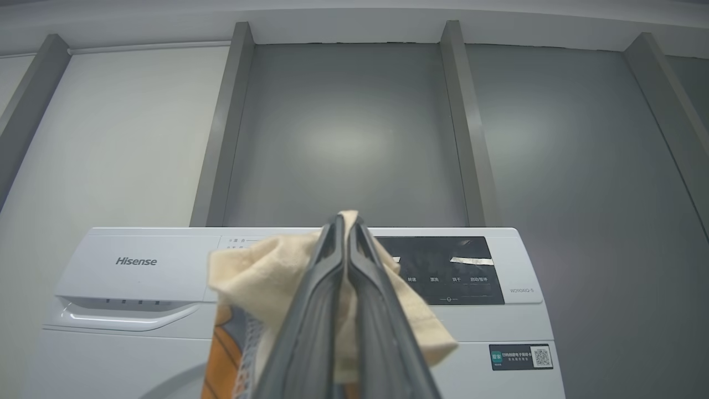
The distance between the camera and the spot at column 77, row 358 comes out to 0.27 m.
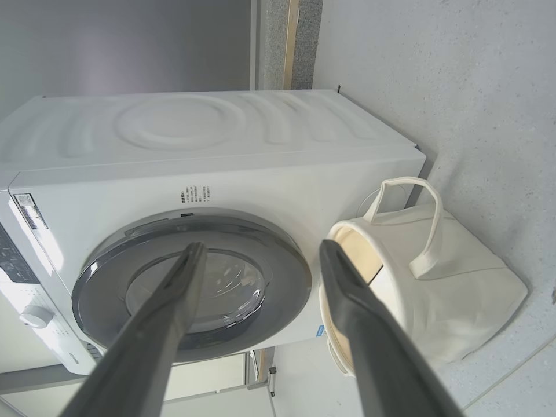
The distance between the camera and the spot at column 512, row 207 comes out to 0.45 m.
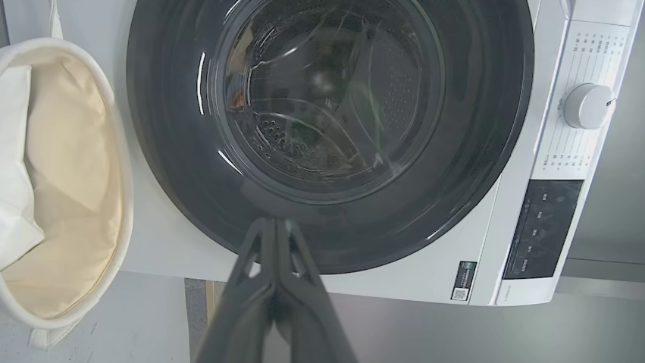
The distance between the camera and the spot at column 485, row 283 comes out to 0.59 m.
